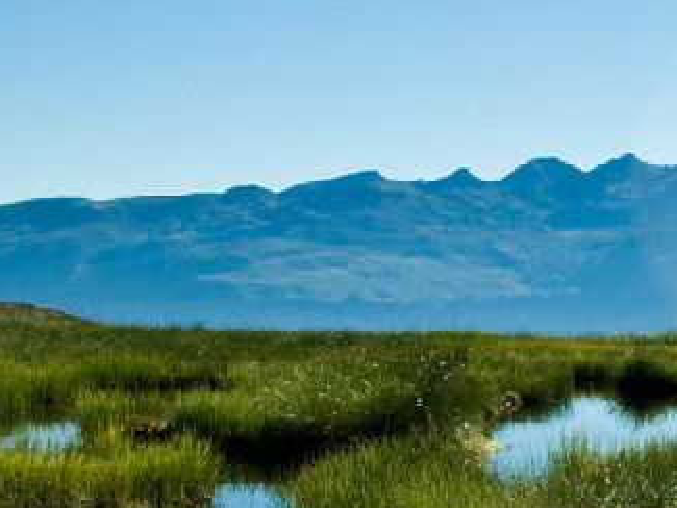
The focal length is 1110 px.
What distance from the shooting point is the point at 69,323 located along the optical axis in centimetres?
4553

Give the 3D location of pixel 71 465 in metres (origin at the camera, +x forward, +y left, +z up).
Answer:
(12.23, 2.75, -2.27)

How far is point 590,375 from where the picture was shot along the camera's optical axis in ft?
98.7

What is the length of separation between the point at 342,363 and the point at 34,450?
949 cm

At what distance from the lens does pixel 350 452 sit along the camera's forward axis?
1351 centimetres

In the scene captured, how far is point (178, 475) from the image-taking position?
41.7 feet

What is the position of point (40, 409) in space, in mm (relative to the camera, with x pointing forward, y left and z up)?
(20088, 4987, -2733)

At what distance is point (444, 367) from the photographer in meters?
21.9

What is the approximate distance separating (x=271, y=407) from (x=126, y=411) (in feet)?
8.26

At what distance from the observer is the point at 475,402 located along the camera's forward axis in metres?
19.4

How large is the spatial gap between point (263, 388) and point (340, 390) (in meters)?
1.64

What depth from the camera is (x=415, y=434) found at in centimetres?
1516

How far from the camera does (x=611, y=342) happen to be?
4074cm

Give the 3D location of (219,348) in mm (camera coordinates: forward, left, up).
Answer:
(30473, 3052, -2594)

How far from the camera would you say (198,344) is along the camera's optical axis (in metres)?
32.5
